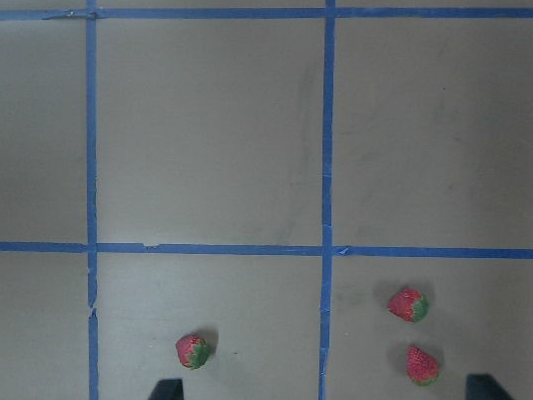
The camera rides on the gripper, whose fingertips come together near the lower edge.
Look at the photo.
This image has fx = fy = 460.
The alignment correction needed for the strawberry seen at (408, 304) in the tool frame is 103mm right and 54mm down.
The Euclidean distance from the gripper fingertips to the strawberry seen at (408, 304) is 309mm.
